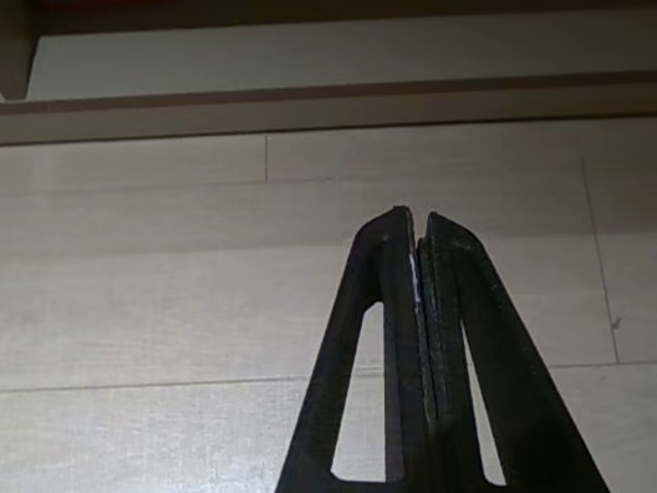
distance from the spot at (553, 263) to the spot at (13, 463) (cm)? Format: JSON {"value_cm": 50.6}
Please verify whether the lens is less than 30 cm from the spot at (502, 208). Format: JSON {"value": false}
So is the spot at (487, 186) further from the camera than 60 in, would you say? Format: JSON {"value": false}
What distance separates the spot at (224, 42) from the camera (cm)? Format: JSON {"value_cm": 76.4}
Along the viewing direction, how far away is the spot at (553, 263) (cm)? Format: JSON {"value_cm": 74.1}
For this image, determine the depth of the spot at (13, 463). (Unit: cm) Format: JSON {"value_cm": 68.3}
